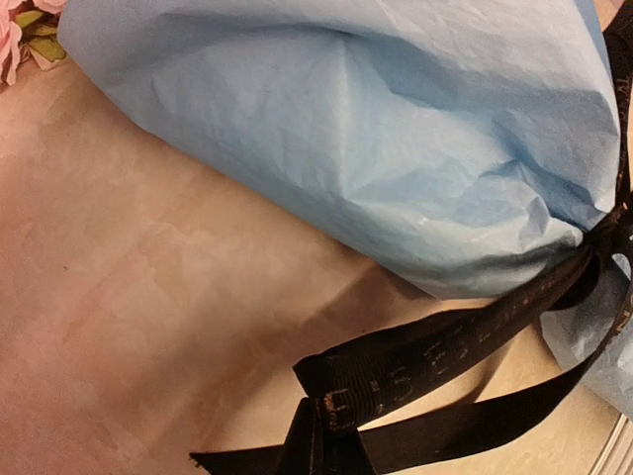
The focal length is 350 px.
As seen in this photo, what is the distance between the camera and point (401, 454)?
128 mm

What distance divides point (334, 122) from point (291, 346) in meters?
0.09

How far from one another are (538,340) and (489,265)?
9.5 cm

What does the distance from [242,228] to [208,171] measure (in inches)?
1.13

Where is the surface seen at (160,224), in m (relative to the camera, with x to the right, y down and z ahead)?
(-0.064, -0.006, 0.133)

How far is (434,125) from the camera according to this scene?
0.296 ft

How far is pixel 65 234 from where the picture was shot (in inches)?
4.85

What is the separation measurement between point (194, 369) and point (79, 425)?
0.201 ft

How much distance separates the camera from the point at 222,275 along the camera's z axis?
0.14 metres

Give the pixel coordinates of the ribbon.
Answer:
(435, 359)

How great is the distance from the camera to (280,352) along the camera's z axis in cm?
13.4

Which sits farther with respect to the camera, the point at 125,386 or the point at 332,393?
the point at 125,386

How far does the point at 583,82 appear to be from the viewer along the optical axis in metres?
0.06

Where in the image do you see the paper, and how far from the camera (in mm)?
[376, 148], 90 mm

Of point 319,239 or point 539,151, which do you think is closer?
point 539,151

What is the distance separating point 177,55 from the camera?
0.08 m

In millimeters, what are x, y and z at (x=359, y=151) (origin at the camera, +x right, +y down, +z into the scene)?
(11, -22, 89)

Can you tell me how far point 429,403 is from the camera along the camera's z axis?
0.457 feet
